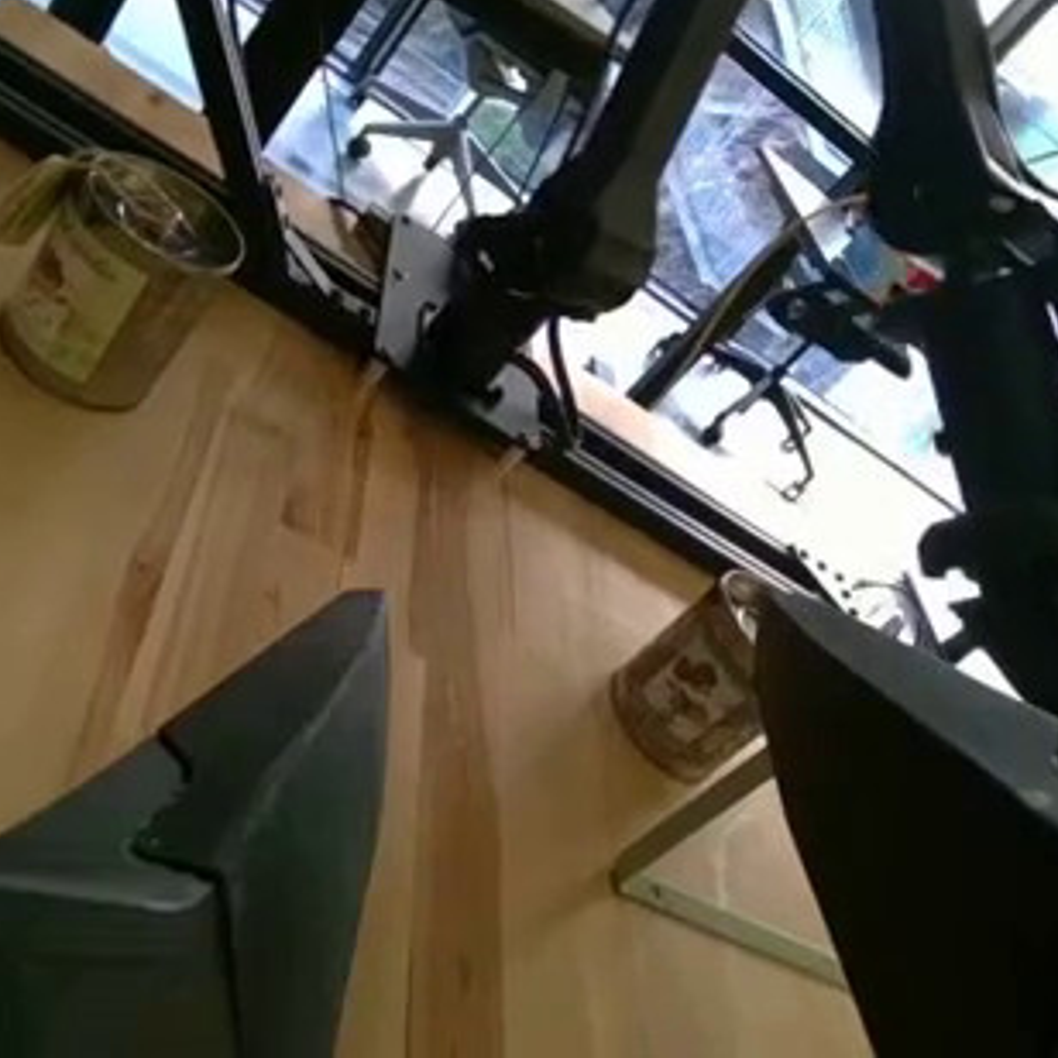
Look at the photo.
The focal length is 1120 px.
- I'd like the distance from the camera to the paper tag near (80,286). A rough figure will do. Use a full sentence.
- In camera coordinates, the paper tag near (80,286) has a depth of 47 cm.
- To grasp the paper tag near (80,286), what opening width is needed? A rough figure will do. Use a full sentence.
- For the paper tag near (80,286), the width is 5 cm.
